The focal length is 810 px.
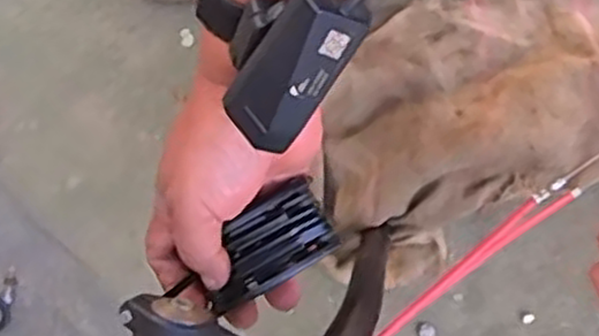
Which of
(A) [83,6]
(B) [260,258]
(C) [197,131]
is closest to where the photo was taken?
(C) [197,131]

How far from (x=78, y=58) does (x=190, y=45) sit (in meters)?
0.091

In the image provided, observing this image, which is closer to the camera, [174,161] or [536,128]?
[174,161]

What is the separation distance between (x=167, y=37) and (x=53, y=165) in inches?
5.37

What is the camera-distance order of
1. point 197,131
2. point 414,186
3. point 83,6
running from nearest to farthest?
point 197,131, point 414,186, point 83,6

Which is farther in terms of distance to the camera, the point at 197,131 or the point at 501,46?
the point at 501,46

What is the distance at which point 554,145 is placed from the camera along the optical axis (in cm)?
60.0

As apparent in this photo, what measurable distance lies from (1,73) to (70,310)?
8.00 inches

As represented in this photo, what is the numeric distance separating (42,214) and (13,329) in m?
0.088

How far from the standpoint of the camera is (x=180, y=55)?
65.1 centimetres

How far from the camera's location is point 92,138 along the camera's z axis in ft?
2.079

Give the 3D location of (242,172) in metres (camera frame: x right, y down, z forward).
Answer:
(-0.028, 0.002, 0.391)

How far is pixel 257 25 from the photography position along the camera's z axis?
33.5 centimetres

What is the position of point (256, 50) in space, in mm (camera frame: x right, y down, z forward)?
(-18, -49, 336)

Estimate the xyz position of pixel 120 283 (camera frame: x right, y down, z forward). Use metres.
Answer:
(-0.137, 0.088, 0.619)

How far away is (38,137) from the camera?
0.636m

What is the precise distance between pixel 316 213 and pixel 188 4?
277 millimetres

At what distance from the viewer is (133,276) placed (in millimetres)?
618

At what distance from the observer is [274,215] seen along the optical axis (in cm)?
44.7

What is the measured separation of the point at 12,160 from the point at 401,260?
0.312 metres

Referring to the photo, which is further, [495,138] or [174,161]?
[495,138]

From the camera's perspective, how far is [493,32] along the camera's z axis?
0.643 metres

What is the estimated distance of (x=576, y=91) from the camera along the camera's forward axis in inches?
24.00
